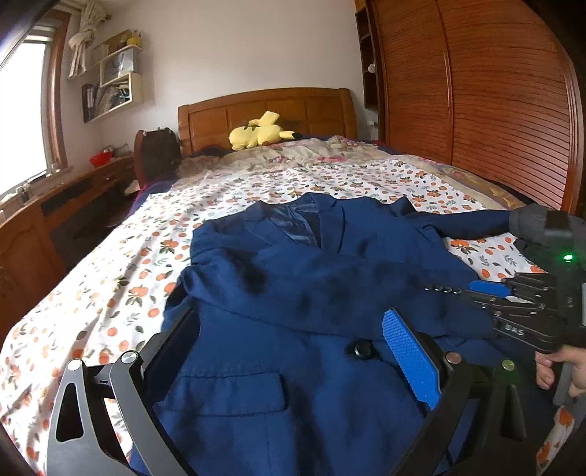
[INFO] nearer of the point at 222,334 and the point at 325,62: the point at 222,334
[INFO] the point at 139,285 depth value: 34.0 cm
[INFO] the point at 193,396 depth: 17.3 cm
[INFO] lens-to-point at 179,173 distance: 124.4 cm
[INFO] distance from camera to the point at 129,119: 139.8 cm
[INFO] the point at 271,221 distance to camera: 51.8 cm
